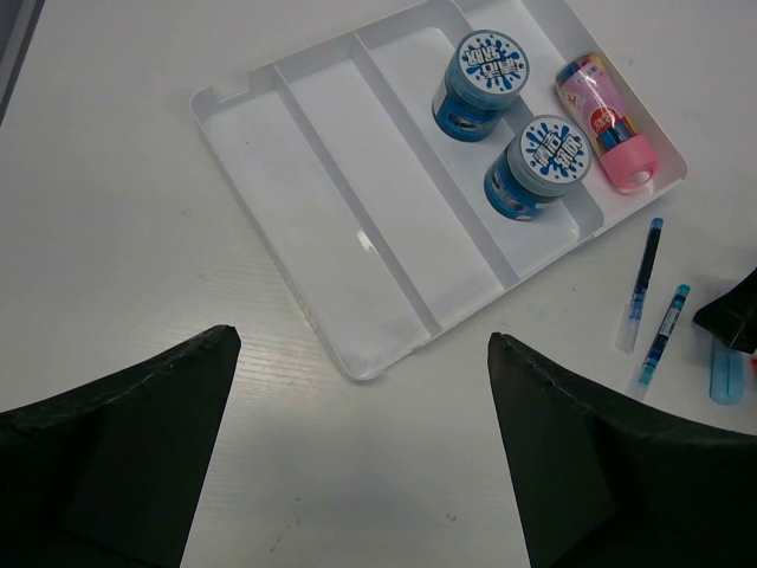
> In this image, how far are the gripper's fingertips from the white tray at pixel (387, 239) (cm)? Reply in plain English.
Straight-line range from the fingertips to the white tray at pixel (387, 239): 25.6 cm.
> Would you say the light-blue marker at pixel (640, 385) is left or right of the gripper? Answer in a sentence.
In this image, the light-blue marker at pixel (640, 385) sits on the gripper's right.
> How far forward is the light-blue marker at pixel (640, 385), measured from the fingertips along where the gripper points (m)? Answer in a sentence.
Looking down the gripper's axis, the fingertips are behind the light-blue marker at pixel (640, 385) by 0.114 m.
